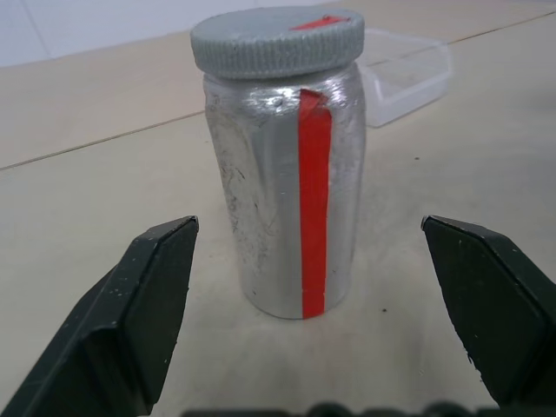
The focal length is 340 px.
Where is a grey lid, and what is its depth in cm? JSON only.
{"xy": [278, 39], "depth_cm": 7.8}
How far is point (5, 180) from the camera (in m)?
0.244
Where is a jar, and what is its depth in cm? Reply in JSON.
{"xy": [287, 174], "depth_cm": 9.7}
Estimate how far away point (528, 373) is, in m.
0.063
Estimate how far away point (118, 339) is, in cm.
5.9
